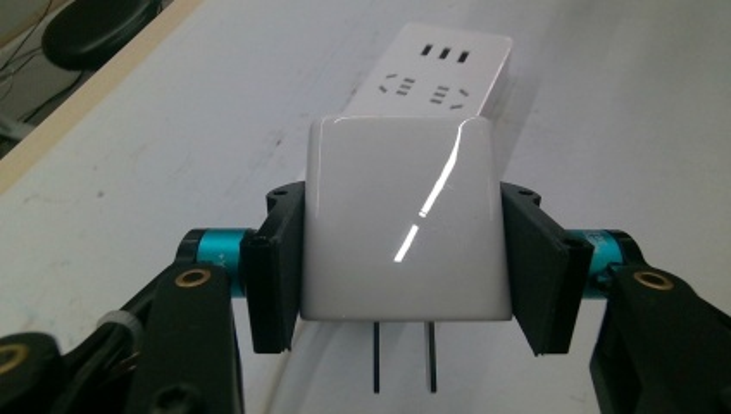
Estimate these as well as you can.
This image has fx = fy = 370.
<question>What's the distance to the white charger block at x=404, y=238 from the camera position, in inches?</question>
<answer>It's about 3.5in away.</answer>
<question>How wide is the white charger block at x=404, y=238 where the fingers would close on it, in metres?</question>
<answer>Looks like 0.047m.</answer>
